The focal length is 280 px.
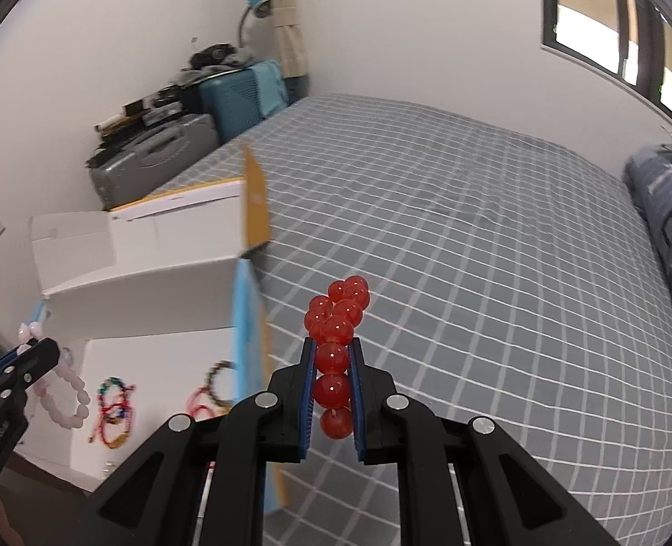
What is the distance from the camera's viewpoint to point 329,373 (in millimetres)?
102

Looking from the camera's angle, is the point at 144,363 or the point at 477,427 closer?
the point at 477,427

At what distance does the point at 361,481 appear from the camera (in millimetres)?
217

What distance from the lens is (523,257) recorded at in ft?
1.445

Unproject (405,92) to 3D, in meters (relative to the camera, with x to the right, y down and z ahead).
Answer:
(0.274, -0.713, 0.916)

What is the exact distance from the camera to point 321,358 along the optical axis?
10.3cm

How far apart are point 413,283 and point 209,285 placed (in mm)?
276

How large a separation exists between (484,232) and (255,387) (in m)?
0.485

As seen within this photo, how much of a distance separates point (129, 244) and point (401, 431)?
0.575 meters

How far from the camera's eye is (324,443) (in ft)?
0.808

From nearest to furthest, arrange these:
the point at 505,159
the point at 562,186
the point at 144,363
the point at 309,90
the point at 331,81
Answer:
the point at 144,363, the point at 562,186, the point at 505,159, the point at 331,81, the point at 309,90

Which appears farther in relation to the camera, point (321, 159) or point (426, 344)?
point (321, 159)

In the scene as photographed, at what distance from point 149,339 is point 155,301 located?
0.292 ft

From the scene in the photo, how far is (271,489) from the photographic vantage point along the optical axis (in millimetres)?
172

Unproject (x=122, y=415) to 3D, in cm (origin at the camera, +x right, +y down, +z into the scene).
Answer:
(-27.5, 18.1, 24.6)

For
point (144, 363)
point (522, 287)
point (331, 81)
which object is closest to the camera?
point (144, 363)

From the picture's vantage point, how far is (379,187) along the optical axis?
0.603 m

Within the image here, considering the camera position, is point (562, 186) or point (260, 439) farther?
point (562, 186)

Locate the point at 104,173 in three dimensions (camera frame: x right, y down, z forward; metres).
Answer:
(-0.654, -0.288, 0.556)

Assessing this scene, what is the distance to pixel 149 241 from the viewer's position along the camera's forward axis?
449 mm

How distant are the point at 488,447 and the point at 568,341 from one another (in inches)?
15.93

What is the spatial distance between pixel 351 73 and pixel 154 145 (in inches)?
32.10

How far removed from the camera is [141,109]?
2.138 ft
